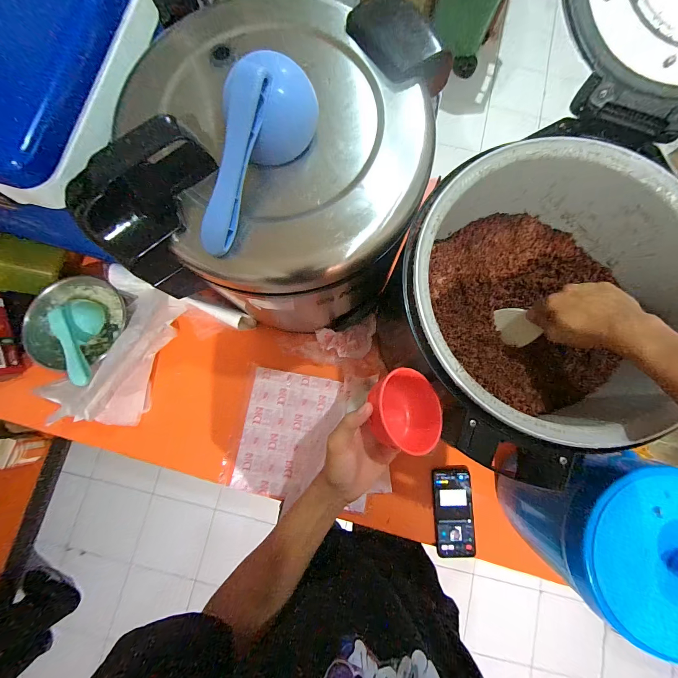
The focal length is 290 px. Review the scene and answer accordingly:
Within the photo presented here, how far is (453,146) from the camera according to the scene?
162.9 centimetres

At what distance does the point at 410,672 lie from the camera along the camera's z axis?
0.230 m

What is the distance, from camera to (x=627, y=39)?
0.320m

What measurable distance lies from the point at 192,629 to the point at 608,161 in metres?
0.714

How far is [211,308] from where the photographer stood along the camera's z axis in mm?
531

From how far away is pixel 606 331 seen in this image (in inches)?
13.18

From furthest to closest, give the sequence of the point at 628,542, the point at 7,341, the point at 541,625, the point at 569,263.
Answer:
1. the point at 541,625
2. the point at 7,341
3. the point at 569,263
4. the point at 628,542

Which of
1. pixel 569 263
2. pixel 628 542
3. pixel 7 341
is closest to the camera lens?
pixel 628 542

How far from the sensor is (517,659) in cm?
136.2

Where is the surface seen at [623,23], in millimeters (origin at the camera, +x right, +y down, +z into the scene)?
(304, -337, 313)

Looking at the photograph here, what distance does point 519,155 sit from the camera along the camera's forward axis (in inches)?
14.10

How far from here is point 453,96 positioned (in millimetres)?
1906

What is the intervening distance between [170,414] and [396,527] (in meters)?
0.584

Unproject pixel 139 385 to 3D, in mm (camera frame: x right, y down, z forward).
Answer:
(-426, 98, 622)

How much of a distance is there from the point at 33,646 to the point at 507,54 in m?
4.205

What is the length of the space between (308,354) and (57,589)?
7.023 feet

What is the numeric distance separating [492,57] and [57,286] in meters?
2.650

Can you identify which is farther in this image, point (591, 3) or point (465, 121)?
point (465, 121)

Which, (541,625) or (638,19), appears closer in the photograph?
(638,19)

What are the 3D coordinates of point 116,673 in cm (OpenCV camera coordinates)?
(-20.4, 30.7, 26.8)

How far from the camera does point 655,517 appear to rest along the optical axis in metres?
0.358

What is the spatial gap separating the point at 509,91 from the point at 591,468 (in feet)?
7.310

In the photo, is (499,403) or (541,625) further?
(541,625)
